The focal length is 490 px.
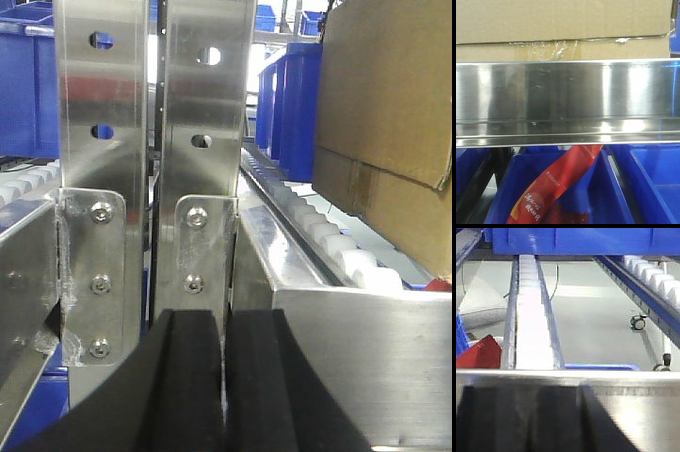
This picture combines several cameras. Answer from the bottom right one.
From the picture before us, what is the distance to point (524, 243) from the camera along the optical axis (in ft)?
2.27

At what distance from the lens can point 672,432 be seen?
219 mm

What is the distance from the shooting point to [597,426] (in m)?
0.10

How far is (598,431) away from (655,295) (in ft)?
1.42

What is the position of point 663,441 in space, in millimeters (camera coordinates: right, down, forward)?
(40, 42, 219)

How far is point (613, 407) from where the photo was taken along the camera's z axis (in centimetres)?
21.5

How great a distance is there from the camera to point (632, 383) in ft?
0.70

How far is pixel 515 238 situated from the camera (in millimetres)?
687

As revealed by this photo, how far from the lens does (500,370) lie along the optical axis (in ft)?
0.72

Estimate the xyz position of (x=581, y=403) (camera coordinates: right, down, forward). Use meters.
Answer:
(0.003, 0.013, 0.103)

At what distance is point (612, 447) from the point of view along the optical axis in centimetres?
8.9

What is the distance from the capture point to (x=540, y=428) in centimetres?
9.4

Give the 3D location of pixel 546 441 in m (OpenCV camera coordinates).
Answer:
(-0.004, 0.018, 0.092)

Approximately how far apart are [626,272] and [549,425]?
50.7 centimetres
